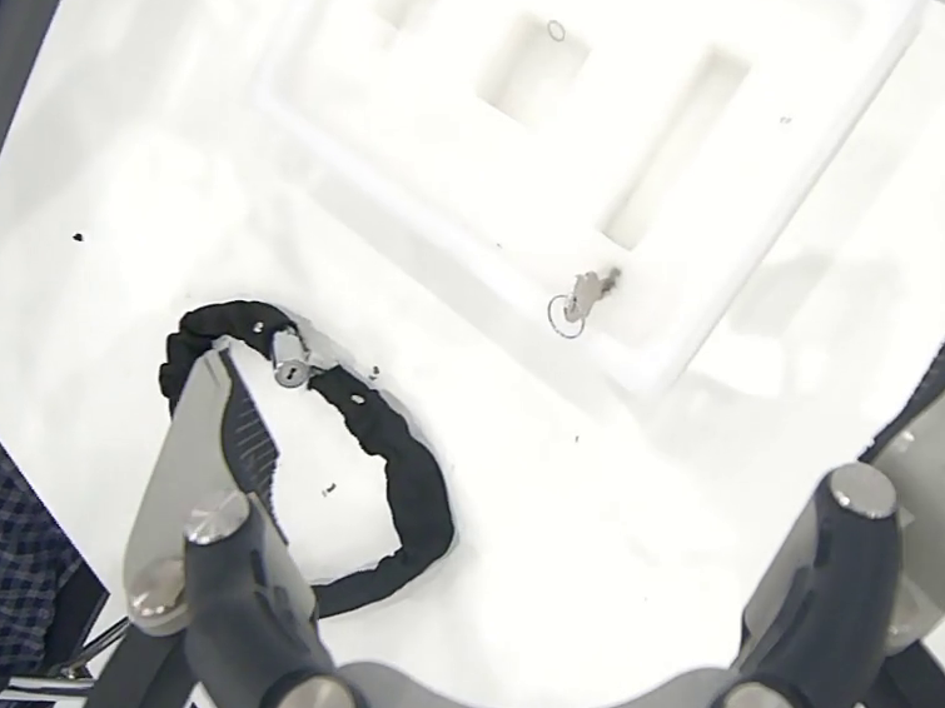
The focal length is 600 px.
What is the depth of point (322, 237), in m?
0.382
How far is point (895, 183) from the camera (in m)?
0.265
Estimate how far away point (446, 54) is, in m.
0.315
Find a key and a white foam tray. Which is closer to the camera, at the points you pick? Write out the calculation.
Key: at (587, 297), depth ~ 27.5 cm
White foam tray: at (834, 1), depth ~ 24.5 cm
Depths: 24.5 < 27.5
Closer to the camera: white foam tray
